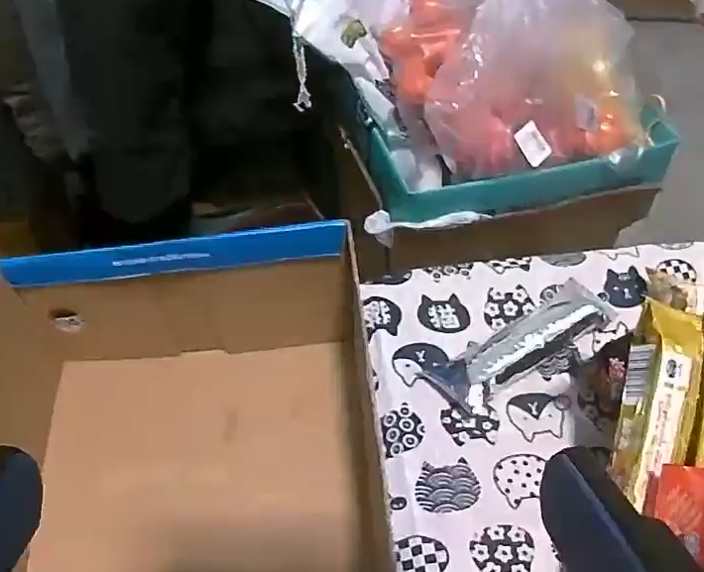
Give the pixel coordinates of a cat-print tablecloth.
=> <471, 499>
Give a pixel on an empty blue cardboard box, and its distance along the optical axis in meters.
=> <192, 499>, 0.35 meters
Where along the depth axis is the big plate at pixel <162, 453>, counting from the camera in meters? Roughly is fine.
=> I don't see the big plate anywhere in the frame.
